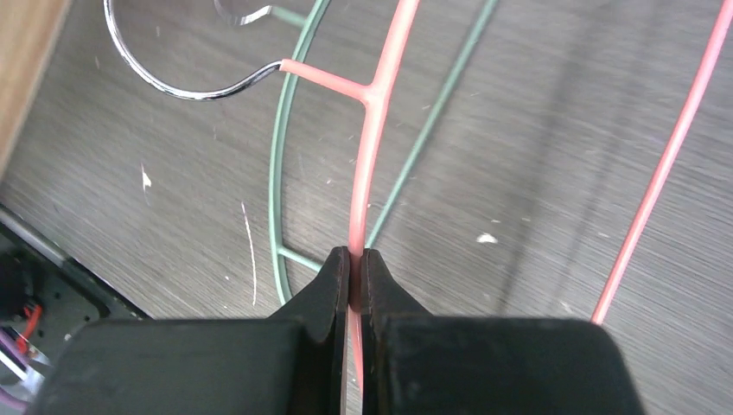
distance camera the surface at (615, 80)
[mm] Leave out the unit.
225

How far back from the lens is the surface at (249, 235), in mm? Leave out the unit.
290

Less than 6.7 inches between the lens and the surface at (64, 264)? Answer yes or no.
No.

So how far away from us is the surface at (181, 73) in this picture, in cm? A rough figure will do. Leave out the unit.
31

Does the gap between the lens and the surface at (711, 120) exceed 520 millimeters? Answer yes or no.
No.

